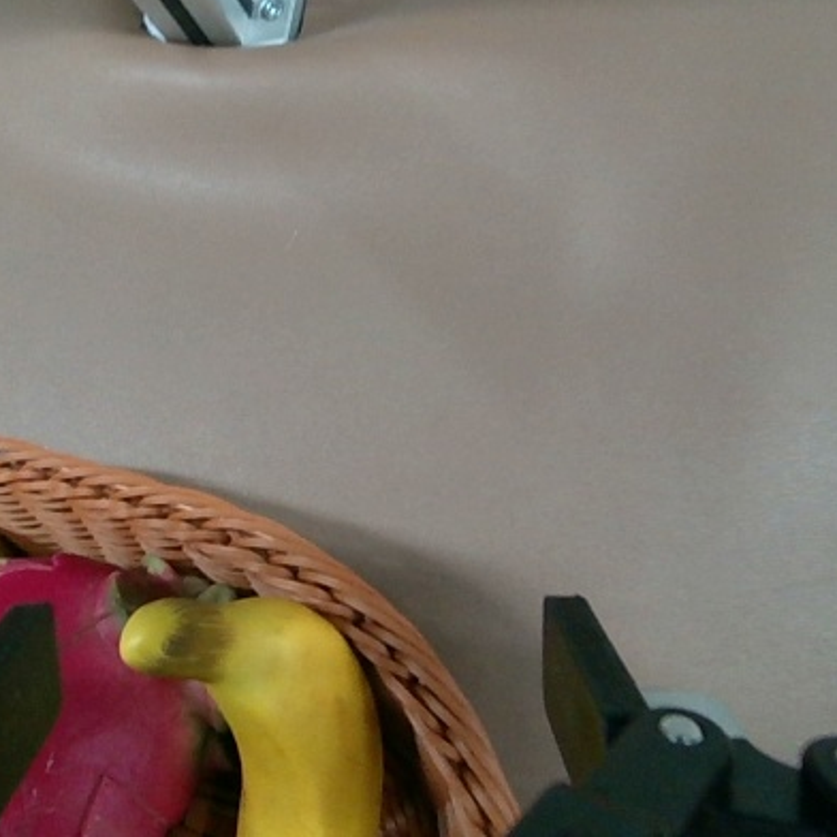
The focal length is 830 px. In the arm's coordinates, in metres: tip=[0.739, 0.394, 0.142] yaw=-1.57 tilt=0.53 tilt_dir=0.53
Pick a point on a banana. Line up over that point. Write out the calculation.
Banana: pixel (293, 722)
Going straight down, the gripper lands at: (398, 625)
Offset right in the picture: about -0.028 m
Offset up in the picture: about -0.025 m
Picture right, in the arm's axes = (cos(yaw), sin(yaw)) = (cos(-1.57), sin(-1.57)) = (0.001, -1.000)
Picture up, in the arm's axes = (-sin(yaw), cos(yaw)) = (1.000, 0.001)
Move = offset right * picture right + offset up * picture up = -0.028 * (0.001, -1.000) + (-0.025) * (1.000, 0.001) = (-0.025, 0.028) m
New position = tip + move = (0.739, 0.394) + (-0.025, 0.028) = (0.714, 0.422) m
Length of the move = sqrt((-0.025)^2 + 0.028^2) = 0.038 m
Lined up already (within 0.02 m)? 0.038 >= 0.02, so no
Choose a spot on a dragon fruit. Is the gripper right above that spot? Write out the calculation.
Dragon fruit: pixel (114, 735)
Going straight down, the gripper lands at: (398, 625)
Offset right in the picture: about -0.076 m
Offset up in the picture: about -0.028 m
Picture right, in the arm's axes = (cos(yaw), sin(yaw)) = (cos(-1.57), sin(-1.57)) = (0.001, -1.000)
Picture up, in the arm's axes = (-sin(yaw), cos(yaw)) = (1.000, 0.001)
Move = offset right * picture right + offset up * picture up = -0.076 * (0.001, -1.000) + (-0.028) * (1.000, 0.001) = (-0.028, 0.076) m
New position = tip + move = (0.739, 0.394) + (-0.028, 0.076) = (0.711, 0.470) m
Length of the move = sqrt((-0.028)^2 + 0.076^2) = 0.081 m
Lined up (within 0.02 m)? 0.081 >= 0.02, so no
